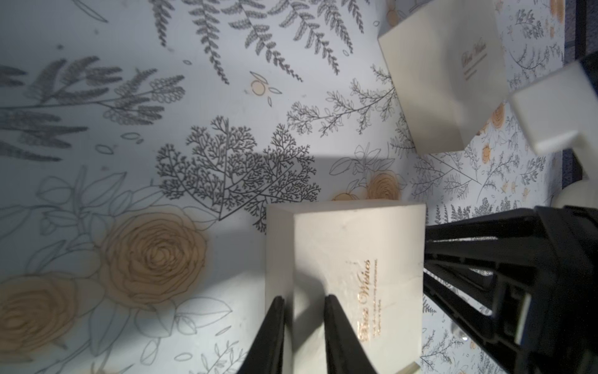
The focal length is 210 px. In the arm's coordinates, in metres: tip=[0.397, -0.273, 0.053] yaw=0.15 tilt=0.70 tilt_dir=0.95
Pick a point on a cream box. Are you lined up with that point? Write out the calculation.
Cream box: pixel (443, 48)
Going straight down, the gripper lands at: (301, 304)
Gap right in the image ≈ 0.095 m
Gap up in the image ≈ 0.131 m
Image right, in the arm's axes = (cos(yaw), sin(yaw)) = (cos(0.15), sin(0.15)) = (0.989, 0.149)
Image up, in the arm's axes = (-sin(yaw), cos(yaw)) = (-0.149, 0.989)
Move = gap right * image right + gap up * image up = 0.095 * (0.989, 0.149) + 0.131 * (-0.149, 0.989) = (0.074, 0.144) m
New position = tip + move = (0.397, -0.273) + (0.074, 0.144) = (0.471, -0.129) m
Distance to move = sqrt(0.074^2 + 0.144^2) = 0.162 m
Lined up (within 0.02 m)? 0.162 >= 0.02, so no
